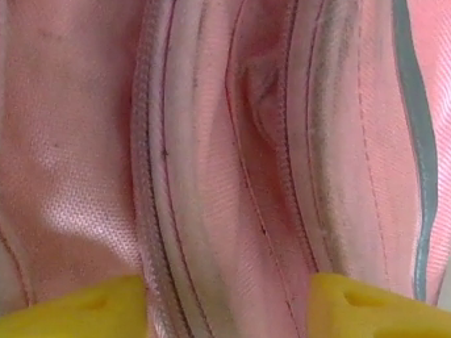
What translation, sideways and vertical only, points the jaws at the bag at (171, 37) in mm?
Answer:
Shift 10 mm to the left and 42 mm up.
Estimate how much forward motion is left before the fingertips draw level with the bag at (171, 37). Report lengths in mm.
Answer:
Estimated 22 mm.
